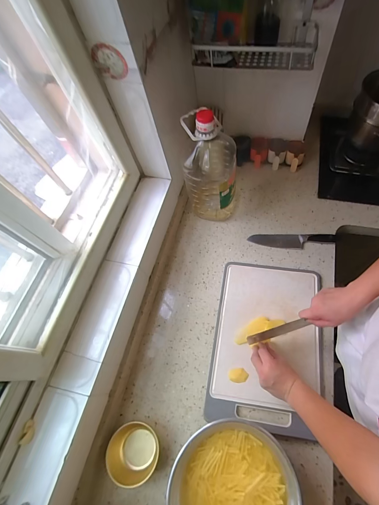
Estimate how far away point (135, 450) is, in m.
0.546
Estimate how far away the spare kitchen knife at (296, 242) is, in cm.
80.7
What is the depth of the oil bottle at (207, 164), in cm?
74.0
